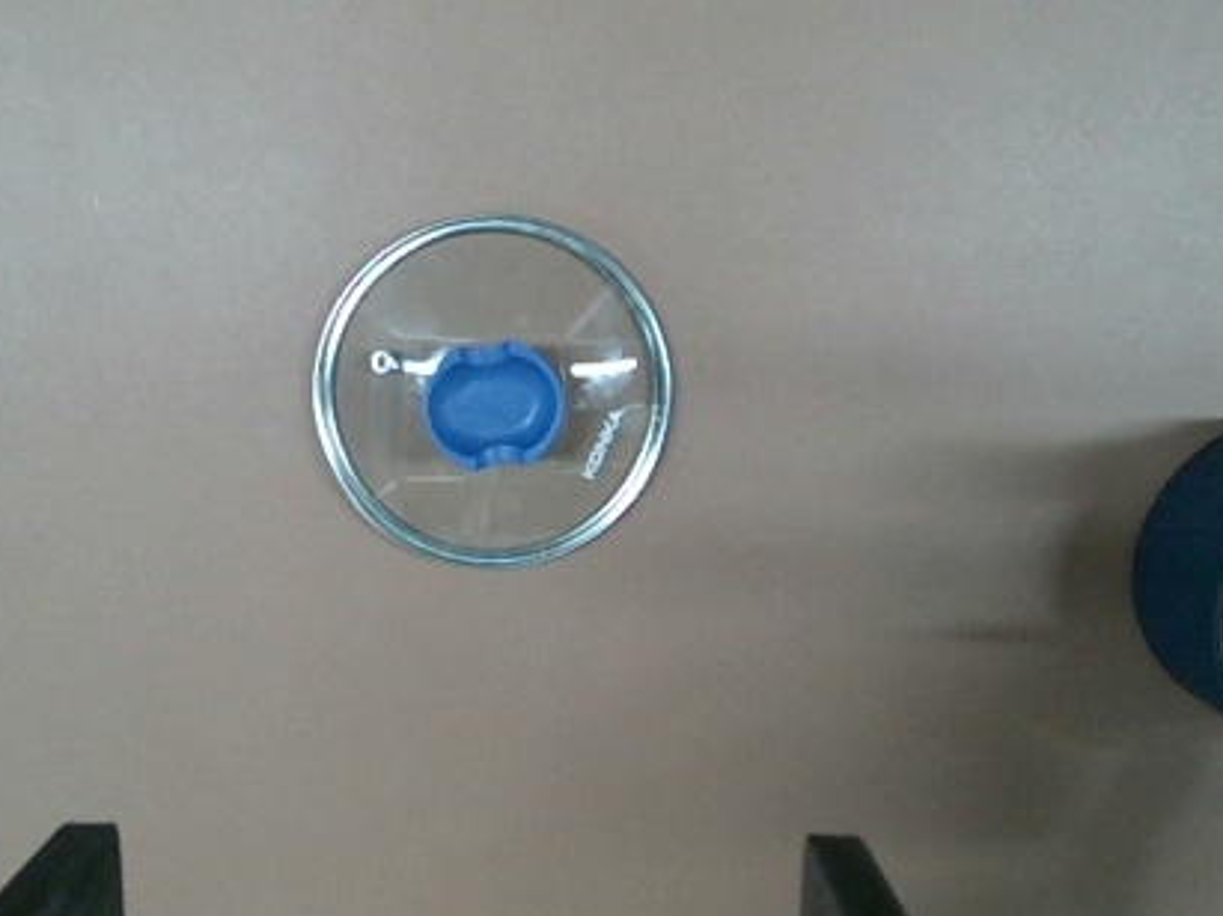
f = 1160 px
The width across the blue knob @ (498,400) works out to 6.0 cm.
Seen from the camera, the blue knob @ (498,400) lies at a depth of 50.7 cm.
